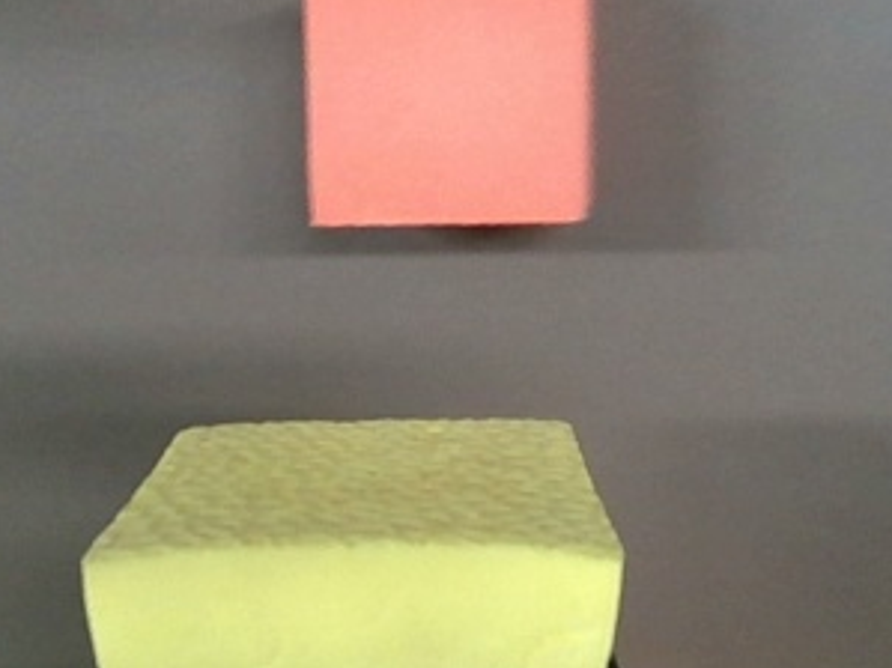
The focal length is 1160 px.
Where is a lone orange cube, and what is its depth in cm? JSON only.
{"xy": [448, 79], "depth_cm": 24.6}
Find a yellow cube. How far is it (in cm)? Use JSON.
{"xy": [362, 603], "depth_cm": 11.9}
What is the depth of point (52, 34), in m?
0.321
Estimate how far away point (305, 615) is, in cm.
11.9
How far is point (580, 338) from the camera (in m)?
0.306
